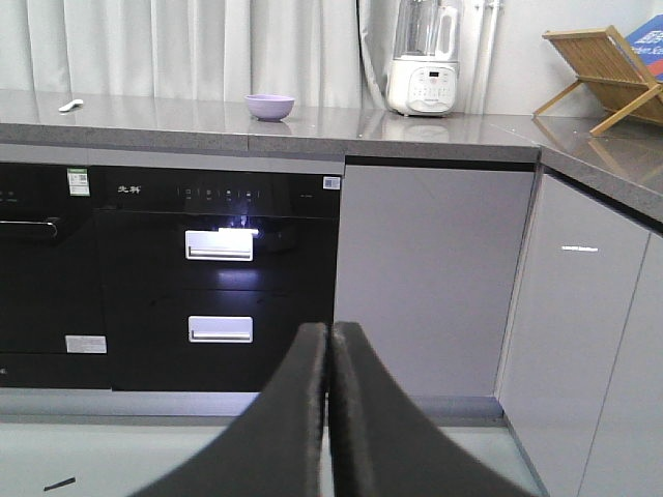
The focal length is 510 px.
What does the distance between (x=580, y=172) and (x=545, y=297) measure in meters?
0.309

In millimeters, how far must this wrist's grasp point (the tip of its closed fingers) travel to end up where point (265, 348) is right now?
1306

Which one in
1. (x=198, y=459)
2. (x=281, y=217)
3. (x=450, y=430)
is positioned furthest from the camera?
(x=450, y=430)

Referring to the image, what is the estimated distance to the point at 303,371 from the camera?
92mm

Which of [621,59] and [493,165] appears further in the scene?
[621,59]

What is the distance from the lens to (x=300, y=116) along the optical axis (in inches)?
59.07

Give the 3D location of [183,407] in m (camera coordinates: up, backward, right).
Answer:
(-0.485, -1.426, -0.406)

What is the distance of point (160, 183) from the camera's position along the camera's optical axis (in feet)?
3.977

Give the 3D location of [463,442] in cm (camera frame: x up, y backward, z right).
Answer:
(-58.6, -143.7, 36.7)

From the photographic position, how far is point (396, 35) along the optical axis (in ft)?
5.607

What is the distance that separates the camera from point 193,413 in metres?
1.437

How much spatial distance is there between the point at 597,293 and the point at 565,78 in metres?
1.075

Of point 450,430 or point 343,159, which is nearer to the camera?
point 343,159

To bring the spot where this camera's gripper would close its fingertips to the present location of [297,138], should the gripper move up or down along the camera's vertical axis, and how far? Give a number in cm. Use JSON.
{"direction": "up", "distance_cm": 24.5}

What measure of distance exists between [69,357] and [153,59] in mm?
969

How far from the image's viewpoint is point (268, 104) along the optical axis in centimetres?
132.5

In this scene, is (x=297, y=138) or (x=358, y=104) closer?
(x=297, y=138)

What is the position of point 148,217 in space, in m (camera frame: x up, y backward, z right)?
(0.034, -1.241, -0.440)

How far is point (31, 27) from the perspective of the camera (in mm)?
1654

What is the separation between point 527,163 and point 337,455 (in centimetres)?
123.8

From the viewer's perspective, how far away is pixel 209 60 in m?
1.716

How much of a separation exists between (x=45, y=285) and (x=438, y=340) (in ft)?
3.344

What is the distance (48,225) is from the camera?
3.969 feet

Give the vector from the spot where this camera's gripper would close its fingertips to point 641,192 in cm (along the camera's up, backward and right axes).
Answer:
(9.5, -72.4, 50.5)

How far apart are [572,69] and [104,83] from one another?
1.591 meters

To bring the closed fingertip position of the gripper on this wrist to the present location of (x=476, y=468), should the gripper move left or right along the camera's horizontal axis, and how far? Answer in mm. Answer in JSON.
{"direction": "right", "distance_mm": 18}

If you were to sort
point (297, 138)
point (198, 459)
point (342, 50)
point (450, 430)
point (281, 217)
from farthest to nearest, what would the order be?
point (342, 50), point (450, 430), point (281, 217), point (297, 138), point (198, 459)
